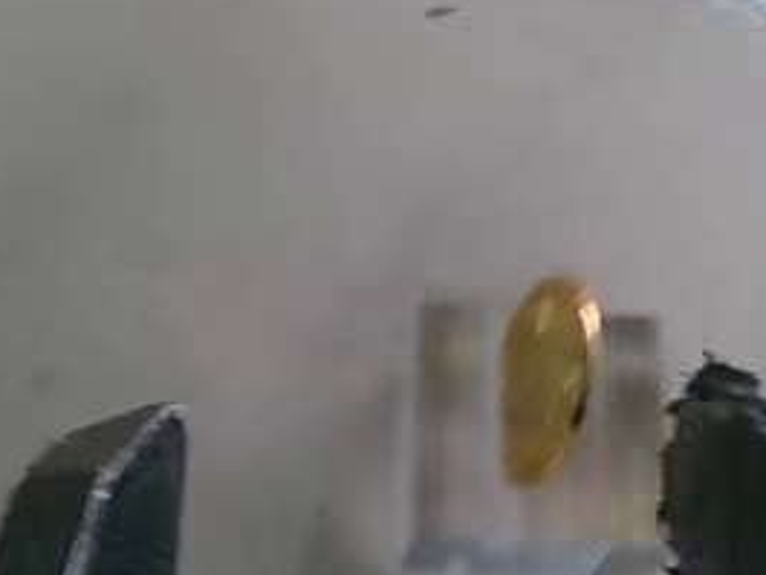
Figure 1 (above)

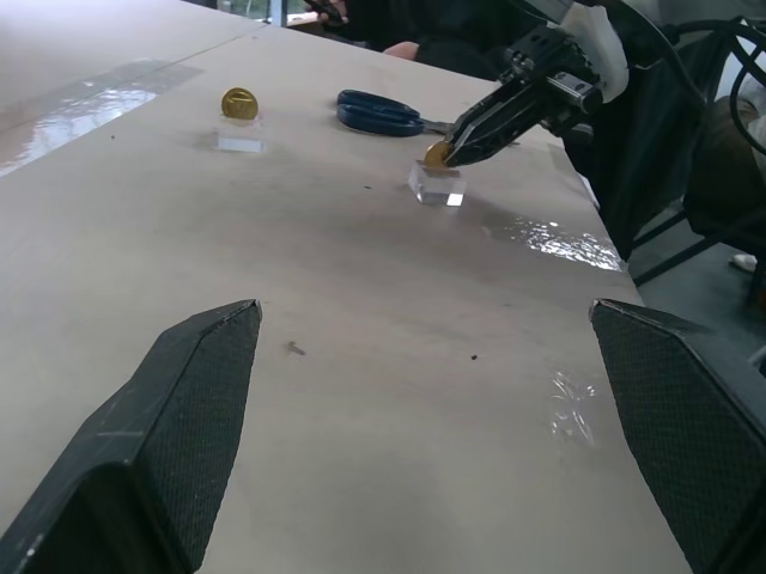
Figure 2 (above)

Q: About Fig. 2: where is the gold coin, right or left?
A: Left
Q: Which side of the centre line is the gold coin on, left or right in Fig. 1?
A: Right
